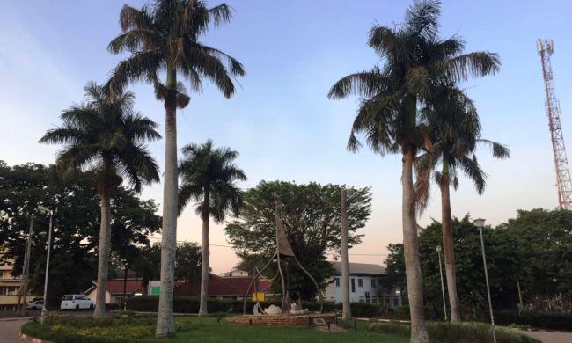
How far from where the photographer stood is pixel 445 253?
987 inches

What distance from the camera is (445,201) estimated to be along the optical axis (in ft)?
85.5

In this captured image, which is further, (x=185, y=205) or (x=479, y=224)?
(x=185, y=205)

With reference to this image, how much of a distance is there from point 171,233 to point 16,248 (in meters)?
34.9

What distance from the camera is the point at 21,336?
66.8 ft

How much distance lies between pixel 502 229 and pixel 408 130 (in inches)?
908

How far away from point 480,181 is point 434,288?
12356 mm

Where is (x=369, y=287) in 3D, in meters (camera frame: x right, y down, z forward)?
(11.92, 16.59, 68.00)

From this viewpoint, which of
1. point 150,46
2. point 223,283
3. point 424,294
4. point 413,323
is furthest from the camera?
point 223,283

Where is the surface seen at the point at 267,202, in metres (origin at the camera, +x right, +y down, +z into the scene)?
(-1.70, 2.80, 42.56)

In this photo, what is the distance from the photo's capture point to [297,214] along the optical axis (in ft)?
140

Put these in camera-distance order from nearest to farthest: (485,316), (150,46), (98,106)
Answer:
(150,46) → (98,106) → (485,316)

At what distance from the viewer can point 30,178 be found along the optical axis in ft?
143

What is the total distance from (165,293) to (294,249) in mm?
26788

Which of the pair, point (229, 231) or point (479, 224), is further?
point (229, 231)

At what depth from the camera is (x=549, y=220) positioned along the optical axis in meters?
52.5

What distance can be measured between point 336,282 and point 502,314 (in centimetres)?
3389

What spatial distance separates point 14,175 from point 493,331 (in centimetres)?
4151

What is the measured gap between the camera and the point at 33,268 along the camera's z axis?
46.1 metres

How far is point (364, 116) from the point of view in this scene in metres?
18.2

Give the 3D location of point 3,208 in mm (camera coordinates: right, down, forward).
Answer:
(-25201, 3331, 42250)

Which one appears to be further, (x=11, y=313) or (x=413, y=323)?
(x=11, y=313)

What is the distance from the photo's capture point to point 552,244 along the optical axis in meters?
48.5
